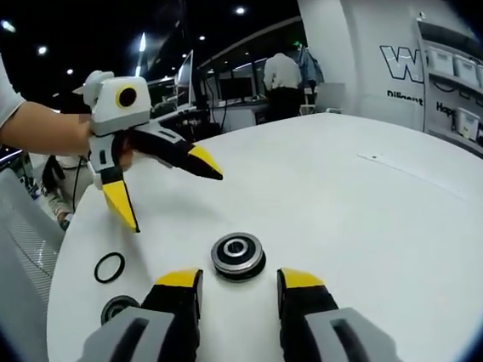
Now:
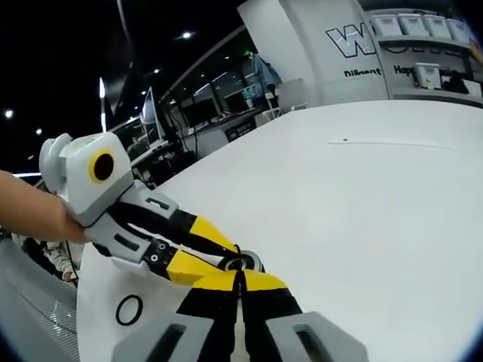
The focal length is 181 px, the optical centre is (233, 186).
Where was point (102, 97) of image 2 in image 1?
[141, 51]
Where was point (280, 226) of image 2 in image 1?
[286, 224]
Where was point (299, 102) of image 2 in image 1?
[336, 106]
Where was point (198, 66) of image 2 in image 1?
[244, 44]
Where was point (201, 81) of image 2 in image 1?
[244, 58]
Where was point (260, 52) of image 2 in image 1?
[310, 46]
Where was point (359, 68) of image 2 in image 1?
[402, 92]
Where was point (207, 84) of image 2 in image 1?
[249, 63]
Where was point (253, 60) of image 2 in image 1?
[301, 53]
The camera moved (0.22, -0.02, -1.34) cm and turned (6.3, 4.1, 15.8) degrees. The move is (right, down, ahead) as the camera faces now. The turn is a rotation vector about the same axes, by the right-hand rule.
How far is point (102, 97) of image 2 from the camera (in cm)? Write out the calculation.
In image 1: (141, 51)
Lens distortion: too large to triangulate
Estimated depth ≈ 291.7 cm
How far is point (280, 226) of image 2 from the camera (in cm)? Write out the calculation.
In image 1: (286, 224)
Lens distortion: small
Without the rotation = (286, 224) rotated by (-6.3, -4.1, -15.8) degrees = (285, 230)
Disparity in x = 285 - 280 = 5 px, too small to triangulate
Estimated depth ≈ 19.1 cm
